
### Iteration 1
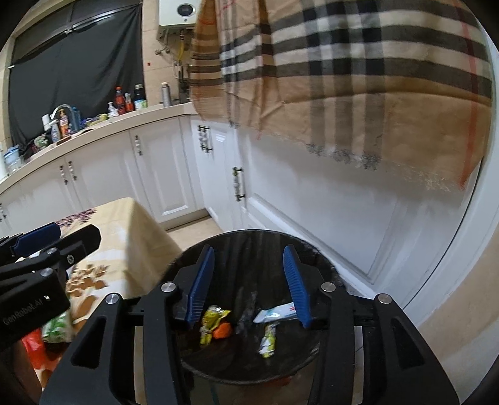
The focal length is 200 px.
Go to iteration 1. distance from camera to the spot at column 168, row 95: 49 inches
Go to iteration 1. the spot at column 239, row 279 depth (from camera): 14 inches

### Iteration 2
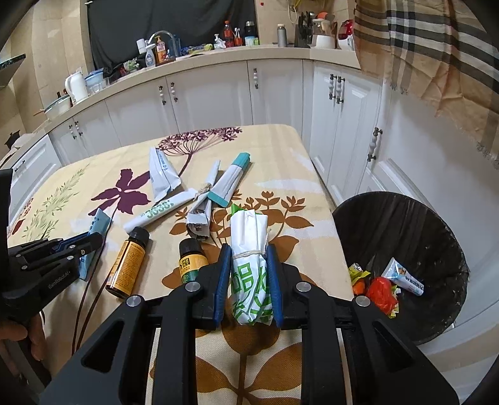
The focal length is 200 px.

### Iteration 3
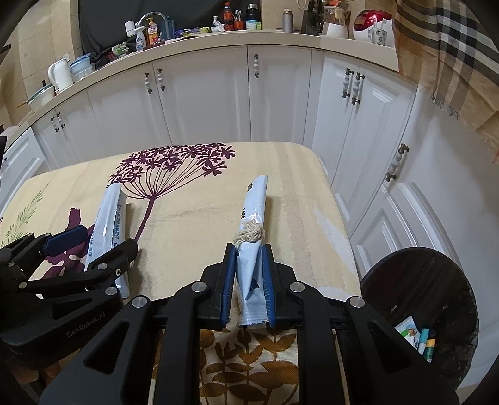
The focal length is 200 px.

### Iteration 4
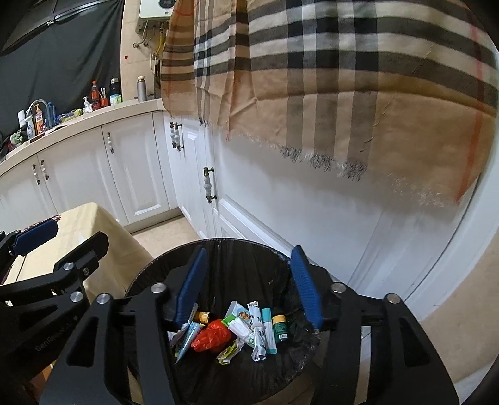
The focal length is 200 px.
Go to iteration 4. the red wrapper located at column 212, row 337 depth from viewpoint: 9 inches
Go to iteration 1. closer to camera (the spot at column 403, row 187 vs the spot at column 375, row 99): the spot at column 375, row 99
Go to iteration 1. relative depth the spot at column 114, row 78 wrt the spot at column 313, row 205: 27 inches
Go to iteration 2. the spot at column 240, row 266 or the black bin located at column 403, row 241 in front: the spot at column 240, row 266
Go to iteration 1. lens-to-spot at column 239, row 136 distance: 22 inches
